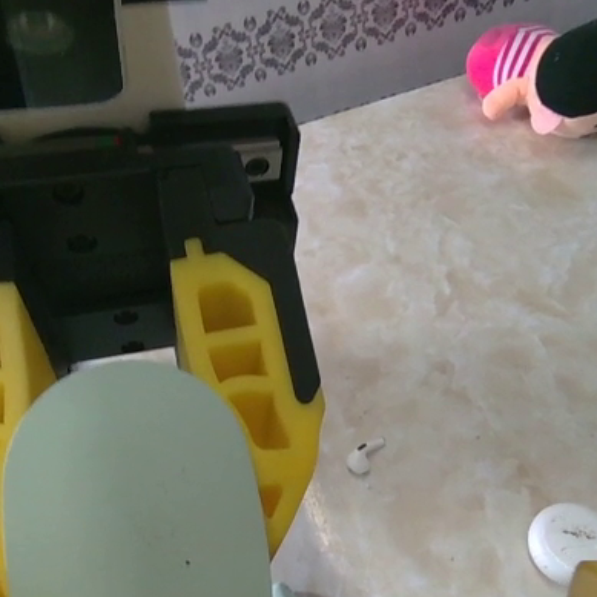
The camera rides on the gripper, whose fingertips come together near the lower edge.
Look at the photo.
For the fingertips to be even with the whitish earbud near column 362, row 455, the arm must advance 28 centimetres.
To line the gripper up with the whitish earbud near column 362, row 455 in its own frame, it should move 6 centimetres to the right and 16 centimetres down.
